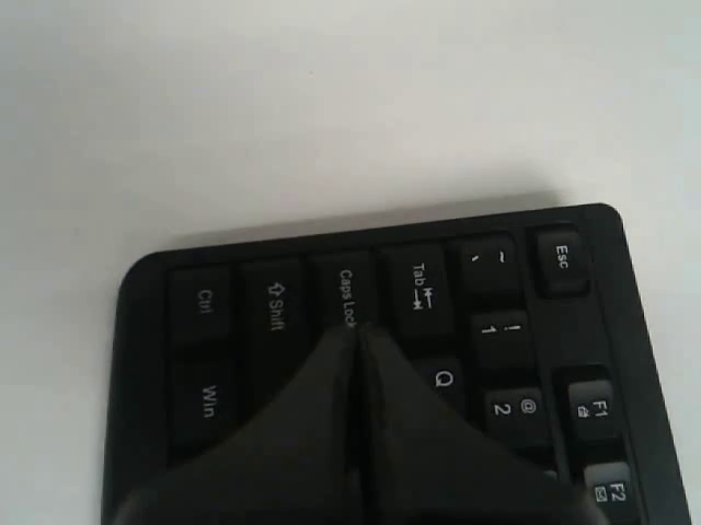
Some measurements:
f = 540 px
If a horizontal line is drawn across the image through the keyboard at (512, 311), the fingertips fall below it.
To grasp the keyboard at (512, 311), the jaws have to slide right.
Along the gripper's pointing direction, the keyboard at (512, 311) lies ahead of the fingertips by 0.8 in.
